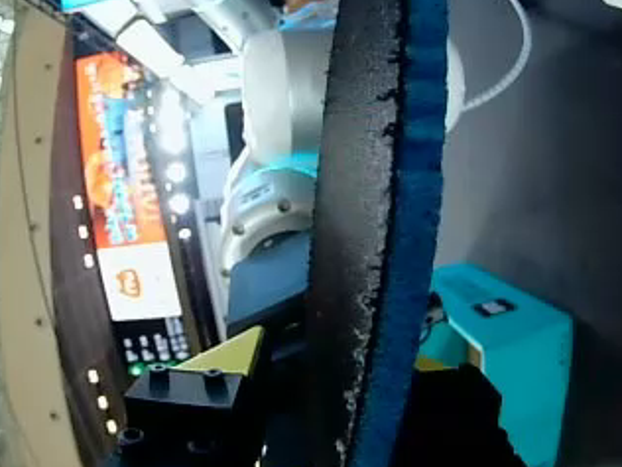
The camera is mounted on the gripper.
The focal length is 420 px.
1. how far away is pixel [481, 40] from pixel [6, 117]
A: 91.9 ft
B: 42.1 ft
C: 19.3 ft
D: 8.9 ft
C
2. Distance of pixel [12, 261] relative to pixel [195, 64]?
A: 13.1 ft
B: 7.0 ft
A
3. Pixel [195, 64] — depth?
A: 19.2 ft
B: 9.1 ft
A
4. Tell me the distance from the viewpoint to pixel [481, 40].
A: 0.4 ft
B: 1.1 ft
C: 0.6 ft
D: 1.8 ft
D
